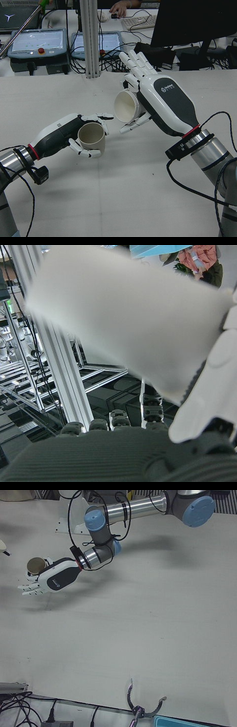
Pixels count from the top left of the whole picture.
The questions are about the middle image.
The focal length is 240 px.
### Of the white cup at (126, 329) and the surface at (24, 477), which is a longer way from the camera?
the white cup at (126, 329)

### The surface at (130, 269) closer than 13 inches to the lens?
yes

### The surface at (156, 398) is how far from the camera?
9.1 inches

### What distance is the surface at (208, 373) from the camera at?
4.0 inches

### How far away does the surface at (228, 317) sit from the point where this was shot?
4.1 inches

